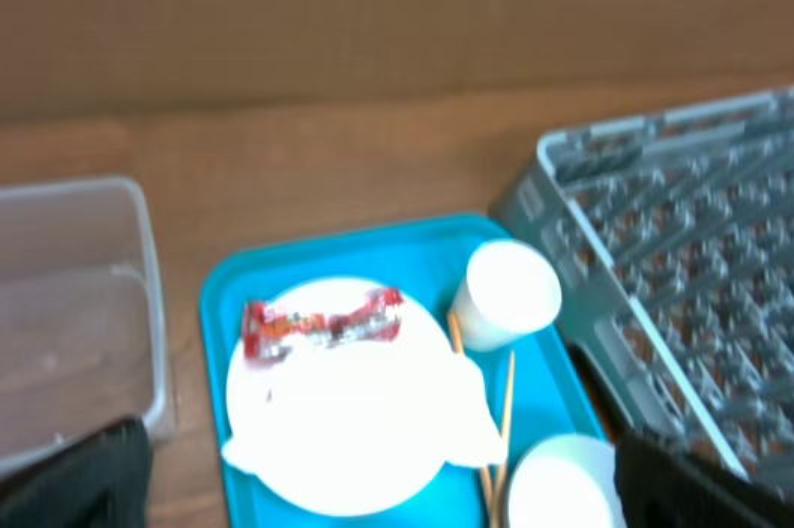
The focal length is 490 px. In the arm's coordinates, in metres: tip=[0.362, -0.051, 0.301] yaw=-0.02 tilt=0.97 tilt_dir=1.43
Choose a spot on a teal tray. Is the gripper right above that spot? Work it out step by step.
Teal tray: at (409, 255)
Spot straight below the gripper: (311, 511)
Error right in the picture ≈ 0.077 m
Error up in the picture ≈ 0.227 m
Picture right, in the arm's axes = (cos(yaw), sin(yaw)) = (cos(-0.02), sin(-0.02)) = (1.000, -0.020)
Picture up, in the arm's axes = (-sin(yaw), cos(yaw)) = (0.020, 1.000)
Move = error right · picture right + error up · picture up = 0.077 · (1.000, -0.020) + 0.227 · (0.020, 1.000) = (0.082, 0.225) m
New position = tip + move = (0.362, -0.051) + (0.082, 0.225) = (0.444, 0.174) m
Length of the move = √(0.082² + 0.225²) = 0.239 m
Lined up (within 0.02 m)? 0.239 ≥ 0.02, so no
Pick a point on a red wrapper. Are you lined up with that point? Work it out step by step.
Red wrapper: at (279, 330)
Spot straight below the gripper: (311, 511)
Error right in the picture ≈ -0.034 m
Error up in the picture ≈ 0.121 m
Picture right, in the arm's axes = (cos(yaw), sin(yaw)) = (cos(-0.02), sin(-0.02)) = (1.000, -0.020)
Picture up, in the arm's axes = (-sin(yaw), cos(yaw)) = (0.020, 1.000)
Move = error right · picture right + error up · picture up = -0.034 · (1.000, -0.020) + 0.121 · (0.020, 1.000) = (-0.032, 0.122) m
New position = tip + move = (0.362, -0.051) + (-0.032, 0.122) = (0.330, 0.071) m
Length of the move = √((-0.032)² + 0.122²) = 0.126 m
Lined up (within 0.02 m)? 0.126 ≥ 0.02, so no
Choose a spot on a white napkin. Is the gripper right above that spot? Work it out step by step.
White napkin: at (375, 404)
Spot straight below the gripper: (311, 511)
Error right in the picture ≈ 0.043 m
Error up in the picture ≈ 0.076 m
Picture right, in the arm's axes = (cos(yaw), sin(yaw)) = (cos(-0.02), sin(-0.02)) = (1.000, -0.020)
Picture up, in the arm's axes = (-sin(yaw), cos(yaw)) = (0.020, 1.000)
Move = error right · picture right + error up · picture up = 0.043 · (1.000, -0.020) + 0.076 · (0.020, 1.000) = (0.045, 0.075) m
New position = tip + move = (0.362, -0.051) + (0.045, 0.075) = (0.407, 0.024) m
Length of the move = √(0.045² + 0.075²) = 0.087 m
Lined up (within 0.02 m)? 0.087 ≥ 0.02, so no
